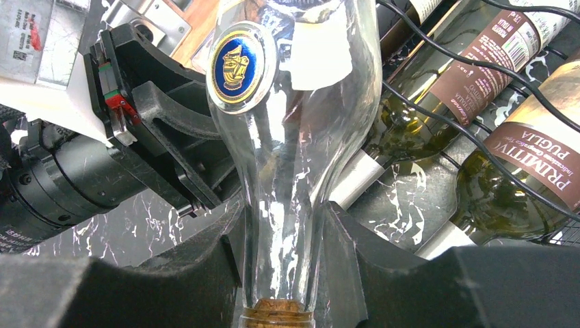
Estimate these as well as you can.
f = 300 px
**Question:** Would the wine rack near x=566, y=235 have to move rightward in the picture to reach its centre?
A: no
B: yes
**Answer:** A

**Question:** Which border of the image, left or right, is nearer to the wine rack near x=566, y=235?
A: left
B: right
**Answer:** B

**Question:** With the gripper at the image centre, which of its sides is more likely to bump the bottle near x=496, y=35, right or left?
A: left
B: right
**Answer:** B

